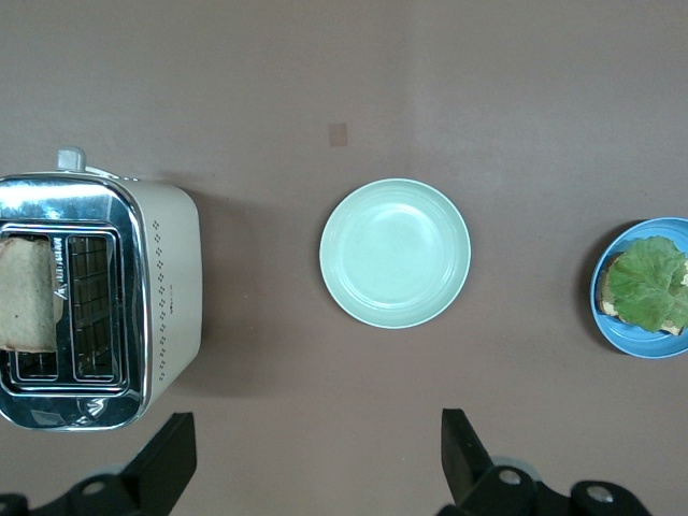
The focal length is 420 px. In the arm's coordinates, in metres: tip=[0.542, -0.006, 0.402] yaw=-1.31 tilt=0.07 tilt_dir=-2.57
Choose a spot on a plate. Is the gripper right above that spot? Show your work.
Plate: at (395, 244)
Spot straight below the gripper: (333, 265)
Gap right in the picture ~ 0.083 m
Gap up in the picture ~ 0.024 m
Picture right, in the arm's axes = (cos(yaw), sin(yaw)) = (cos(-1.31), sin(-1.31)) = (0.258, -0.966)
Picture up, in the arm's axes = (-sin(yaw), cos(yaw)) = (0.966, 0.258)
Move = gap right * picture right + gap up * picture up = 0.083 * (0.258, -0.966) + 0.024 * (0.966, 0.258) = (0.045, -0.074) m
Target = tip + move = (0.542, -0.006) + (0.045, -0.074) = (0.587, -0.080) m
Length of the move = sqrt(0.045**2 + (-0.074)**2) = 0.087 m
Lined up (within 0.02 m)? 0.087 >= 0.02, so no
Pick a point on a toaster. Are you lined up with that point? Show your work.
Toaster: at (123, 235)
Spot straight below the gripper: (333, 265)
Gap right in the picture ~ -0.189 m
Gap up in the picture ~ 0.058 m
Picture right, in the arm's axes = (cos(yaw), sin(yaw)) = (cos(-1.31), sin(-1.31)) = (0.258, -0.966)
Picture up, in the arm's axes = (-sin(yaw), cos(yaw)) = (0.966, 0.258)
Move = gap right * picture right + gap up * picture up = -0.189 * (0.258, -0.966) + 0.058 * (0.966, 0.258) = (0.007, 0.198) m
Target = tip + move = (0.542, -0.006) + (0.007, 0.198) = (0.549, 0.192) m
Length of the move = sqrt(0.007**2 + 0.198**2) = 0.198 m
Lined up (within 0.02 m)? 0.198 >= 0.02, so no
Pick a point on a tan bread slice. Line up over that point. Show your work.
Tan bread slice: at (29, 311)
Spot straight below the gripper: (333, 265)
Gap right in the picture ~ -0.278 m
Gap up in the picture ~ -0.009 m
Picture right, in the arm's axes = (cos(yaw), sin(yaw)) = (cos(-1.31), sin(-1.31)) = (0.258, -0.966)
Picture up, in the arm's axes = (-sin(yaw), cos(yaw)) = (0.966, 0.258)
Move = gap right * picture right + gap up * picture up = -0.278 * (0.258, -0.966) + (-0.009) * (0.966, 0.258) = (-0.080, 0.266) m
Target = tip + move = (0.542, -0.006) + (-0.080, 0.266) = (0.462, 0.260) m
Length of the move = sqrt((-0.080)**2 + 0.266**2) = 0.278 m
Lined up before the move (within 0.02 m)? 0.278 >= 0.02, so no
